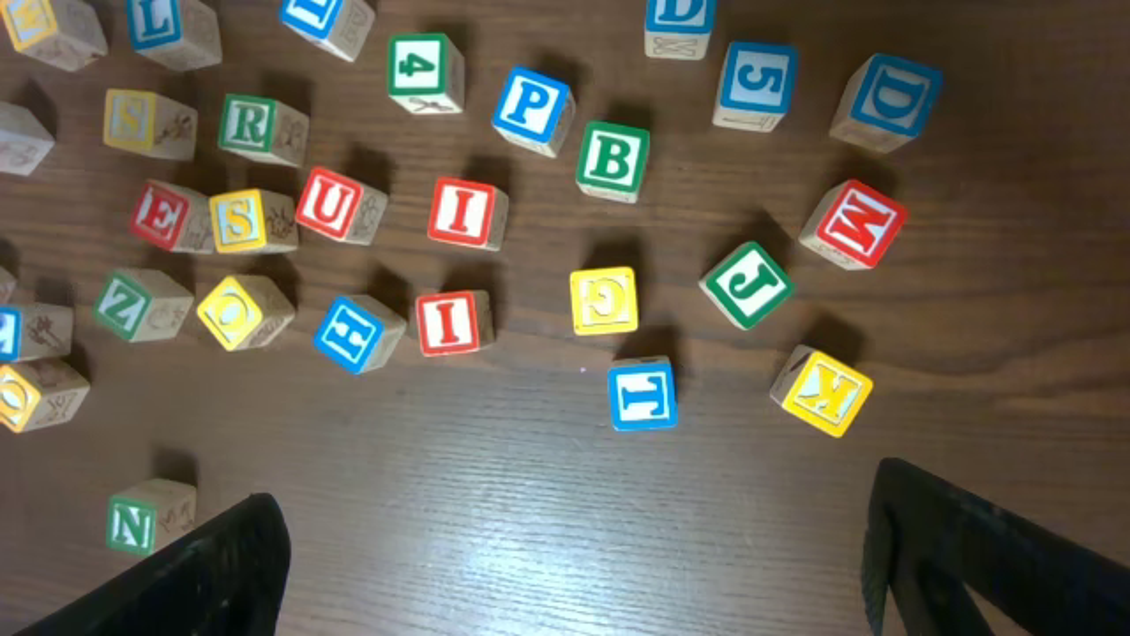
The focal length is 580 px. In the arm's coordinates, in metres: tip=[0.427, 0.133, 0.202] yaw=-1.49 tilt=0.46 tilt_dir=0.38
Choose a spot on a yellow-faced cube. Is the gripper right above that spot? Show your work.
Yellow-faced cube: at (602, 288)
Where the gripper would land: (616, 392)
Error right in the picture: about -0.006 m
Error up in the picture: about 0.049 m
Picture right, in the arm's axes = (cos(yaw), sin(yaw)) = (cos(-1.49), sin(-1.49)) = (0.081, -0.997)
Picture up, in the arm's axes = (-sin(yaw), cos(yaw)) = (0.997, 0.081)
Move = error right * picture right + error up * picture up = -0.006 * (0.081, -0.997) + 0.049 * (0.997, 0.081) = (0.048, 0.010) m
New position = tip + move = (0.427, 0.133) + (0.048, 0.010) = (0.475, 0.143) m
Distance to move = sqrt(0.048^2 + 0.010^2) = 0.049 m
Lined up (within 0.02 m)? 0.049 >= 0.02, so no
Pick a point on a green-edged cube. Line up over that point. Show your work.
Green-edged cube: at (618, 143)
Where the gripper would land: (616, 392)
Error right in the picture: about 0.001 m
Error up in the picture: about 0.116 m
Picture right, in the arm's axes = (cos(yaw), sin(yaw)) = (cos(-1.49), sin(-1.49)) = (0.081, -0.997)
Picture up, in the arm's axes = (-sin(yaw), cos(yaw)) = (0.997, 0.081)
Move = error right * picture right + error up * picture up = 0.001 * (0.081, -0.997) + 0.116 * (0.997, 0.081) = (0.116, 0.008) m
New position = tip + move = (0.427, 0.133) + (0.116, 0.008) = (0.543, 0.141) m
Distance to move = sqrt(0.116^2 + 0.008^2) = 0.116 m
Lined up before moving (within 0.02 m)? 0.116 >= 0.02, so no
